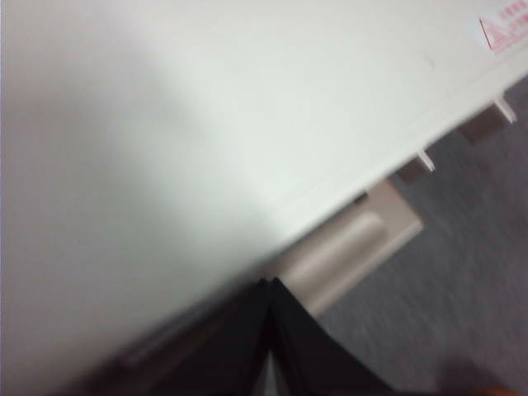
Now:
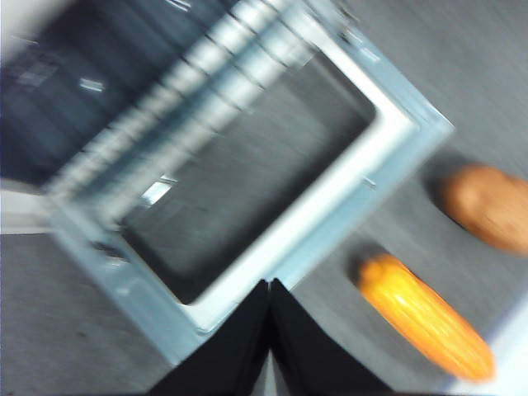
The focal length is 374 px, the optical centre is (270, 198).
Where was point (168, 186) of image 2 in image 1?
hidden
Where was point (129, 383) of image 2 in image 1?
out of view
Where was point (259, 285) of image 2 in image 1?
on the gripper
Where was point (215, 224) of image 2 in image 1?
out of view
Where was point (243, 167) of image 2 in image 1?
hidden
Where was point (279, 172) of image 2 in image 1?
hidden
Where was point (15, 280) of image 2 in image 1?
out of view
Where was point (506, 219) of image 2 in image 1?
out of view
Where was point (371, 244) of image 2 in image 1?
out of view
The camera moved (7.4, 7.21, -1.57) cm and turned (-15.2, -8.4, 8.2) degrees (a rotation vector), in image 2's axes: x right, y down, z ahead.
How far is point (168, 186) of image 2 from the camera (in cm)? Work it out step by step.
Match in image 1: hidden, so can't triangulate
Estimated depth ~ 33.3 cm
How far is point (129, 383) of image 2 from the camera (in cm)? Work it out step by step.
Match in image 1: out of view, so can't triangulate
Estimated depth ~ 31.8 cm
